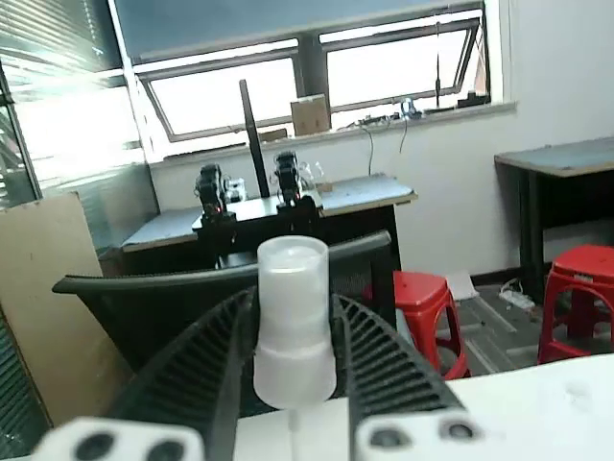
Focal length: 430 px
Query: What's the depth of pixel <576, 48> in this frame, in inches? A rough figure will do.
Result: 83
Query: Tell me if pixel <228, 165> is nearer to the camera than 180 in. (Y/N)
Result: Y
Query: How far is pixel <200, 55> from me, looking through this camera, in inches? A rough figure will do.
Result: 81
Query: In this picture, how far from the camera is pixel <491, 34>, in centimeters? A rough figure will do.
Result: 208
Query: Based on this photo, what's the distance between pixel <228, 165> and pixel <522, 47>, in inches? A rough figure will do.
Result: 60
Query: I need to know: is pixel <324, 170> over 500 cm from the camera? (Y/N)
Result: N
